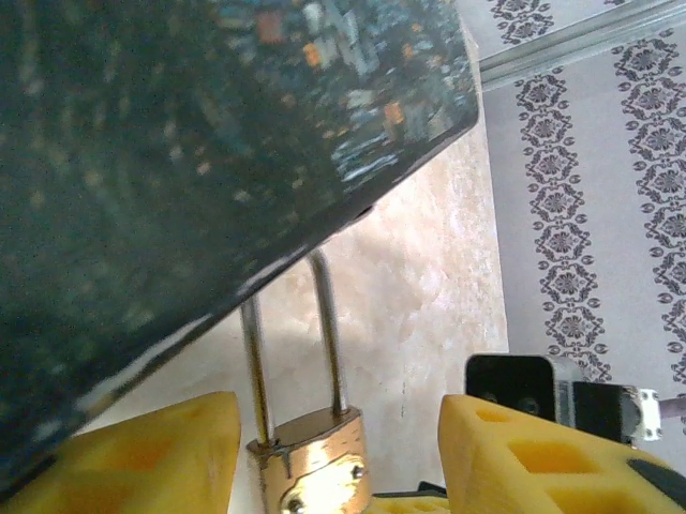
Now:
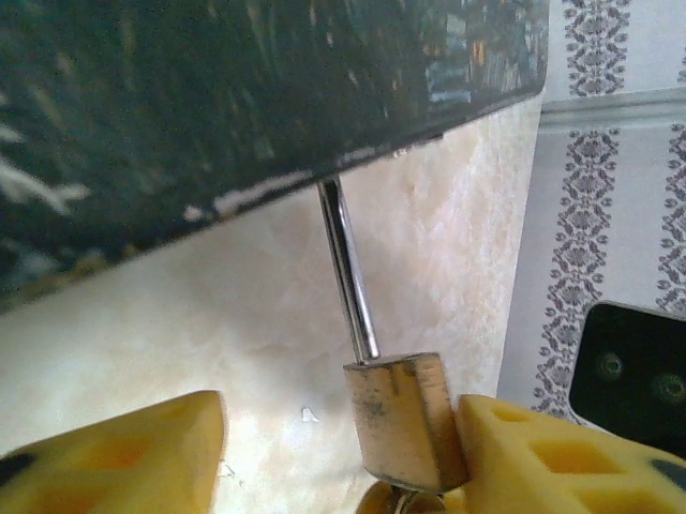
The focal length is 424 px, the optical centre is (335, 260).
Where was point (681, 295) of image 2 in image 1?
[666, 213]
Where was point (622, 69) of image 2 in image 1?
[547, 6]
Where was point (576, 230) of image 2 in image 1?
[546, 177]
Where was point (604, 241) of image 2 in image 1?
[576, 180]
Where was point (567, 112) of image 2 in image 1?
[507, 63]
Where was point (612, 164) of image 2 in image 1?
[564, 102]
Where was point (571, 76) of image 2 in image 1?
[500, 26]
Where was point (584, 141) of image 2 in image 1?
[531, 88]
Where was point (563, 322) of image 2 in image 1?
[559, 272]
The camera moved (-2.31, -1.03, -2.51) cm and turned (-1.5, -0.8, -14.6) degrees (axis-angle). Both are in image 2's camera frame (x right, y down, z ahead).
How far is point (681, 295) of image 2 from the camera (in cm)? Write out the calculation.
In image 1: (666, 213)
Lens distortion: small
With the camera's turn undone = (666, 213) rotated by (1.5, 0.8, 14.6) degrees = (678, 288)
Shift in y = 288 - 295 = -7 px, too small to triangulate
Depth ≈ 55.3 cm
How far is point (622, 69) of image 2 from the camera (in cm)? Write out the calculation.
In image 1: (547, 6)
Lens distortion: small
With the camera's turn undone = (547, 6) rotated by (1.5, 0.8, 14.6) degrees = (618, 53)
Shift in y = 53 - 69 = -16 px
Pixels from centre = 53 - 260 = -207 px
Depth = (focal length * move down - pixels from centre * move ahead) / shift = (424 * (-1.03) - (-207) * (-2.51)) / (-16) = (-436.72 - 519.57) / (-16) = -956.29 / (-16) = 59.8 cm
